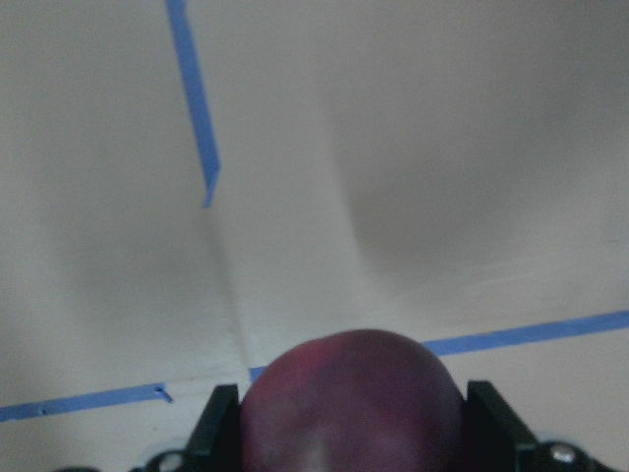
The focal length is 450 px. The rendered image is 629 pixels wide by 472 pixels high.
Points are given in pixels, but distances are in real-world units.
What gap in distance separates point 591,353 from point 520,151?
0.11 meters

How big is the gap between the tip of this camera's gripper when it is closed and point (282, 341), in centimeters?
9.6

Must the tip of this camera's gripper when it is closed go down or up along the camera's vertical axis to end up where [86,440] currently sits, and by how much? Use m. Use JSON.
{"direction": "down", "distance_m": 0.066}

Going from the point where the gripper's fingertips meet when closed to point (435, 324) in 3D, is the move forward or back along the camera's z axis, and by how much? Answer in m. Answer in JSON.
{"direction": "forward", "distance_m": 0.080}

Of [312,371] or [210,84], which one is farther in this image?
[210,84]

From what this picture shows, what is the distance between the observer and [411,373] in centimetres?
13.8

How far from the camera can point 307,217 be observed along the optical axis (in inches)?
9.14

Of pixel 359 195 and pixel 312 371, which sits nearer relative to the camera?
pixel 312 371

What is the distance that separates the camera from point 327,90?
0.22 m

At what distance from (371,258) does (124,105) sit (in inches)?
5.74

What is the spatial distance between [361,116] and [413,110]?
2.5 cm

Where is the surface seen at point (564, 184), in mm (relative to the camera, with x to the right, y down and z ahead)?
(117, -23, 218)

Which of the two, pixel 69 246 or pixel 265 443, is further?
pixel 69 246

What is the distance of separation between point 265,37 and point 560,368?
22.5cm

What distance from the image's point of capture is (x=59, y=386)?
0.27 meters

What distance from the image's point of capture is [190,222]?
23.8 centimetres

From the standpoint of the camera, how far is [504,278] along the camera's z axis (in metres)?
0.23

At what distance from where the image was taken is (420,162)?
0.724 feet

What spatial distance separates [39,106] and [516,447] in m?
0.25

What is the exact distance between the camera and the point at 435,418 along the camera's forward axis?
5.07 inches

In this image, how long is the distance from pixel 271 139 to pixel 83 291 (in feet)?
0.45

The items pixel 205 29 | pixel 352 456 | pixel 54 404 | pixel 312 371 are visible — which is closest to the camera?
pixel 352 456

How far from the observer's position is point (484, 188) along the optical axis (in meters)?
0.22

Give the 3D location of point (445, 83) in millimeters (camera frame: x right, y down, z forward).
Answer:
(58, -70, 211)

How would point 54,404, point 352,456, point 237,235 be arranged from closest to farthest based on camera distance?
point 352,456 → point 237,235 → point 54,404

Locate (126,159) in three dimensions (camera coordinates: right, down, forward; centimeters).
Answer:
(-10.0, -3.7, 23.3)

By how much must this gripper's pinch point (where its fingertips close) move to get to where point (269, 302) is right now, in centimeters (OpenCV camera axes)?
(-3.8, -2.3, 8.5)
